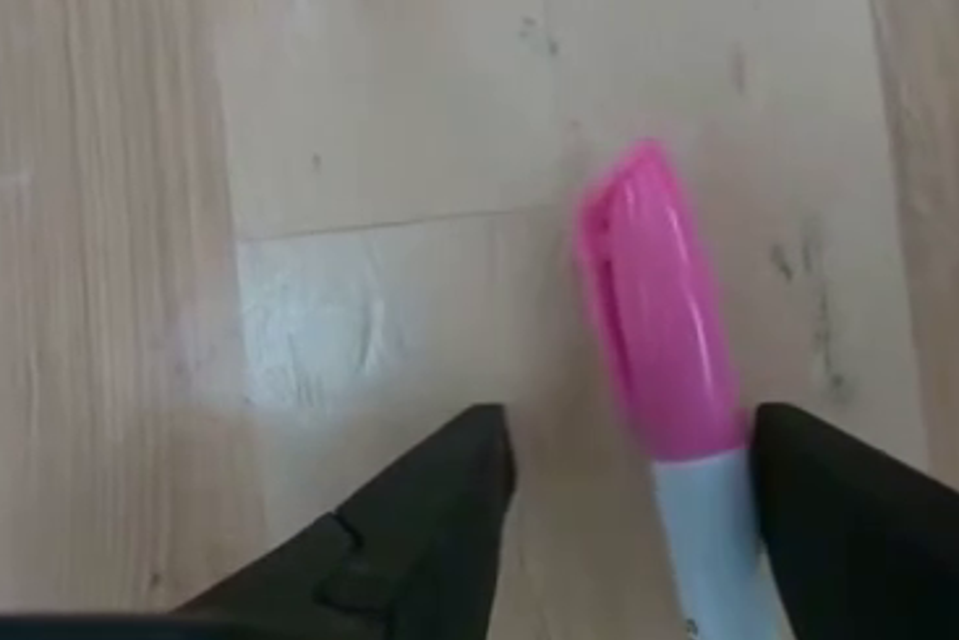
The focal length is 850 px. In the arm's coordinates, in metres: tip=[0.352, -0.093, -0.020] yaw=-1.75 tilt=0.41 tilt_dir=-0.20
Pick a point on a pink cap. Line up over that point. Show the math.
Pink cap: at (646, 280)
Where the gripper would land: (635, 447)
Offset right in the image: about -0.001 m
Offset up in the image: about 0.020 m
Image right, in the arm's axes = (cos(yaw), sin(yaw)) = (cos(-1.75), sin(-1.75)) = (-0.178, -0.984)
Image up, in the arm's axes = (-sin(yaw), cos(yaw)) = (0.984, -0.178)
Move = offset right * image right + offset up * image up = -0.001 * (-0.178, -0.984) + 0.020 * (0.984, -0.178) = (0.020, -0.003) m
New position = tip + move = (0.352, -0.093) + (0.020, -0.003) = (0.372, -0.096) m
Distance to move = sqrt(0.020^2 + (-0.003)^2) = 0.02022 m
Lined up already (within 0.02 m)? 0.02022 >= 0.02, so no
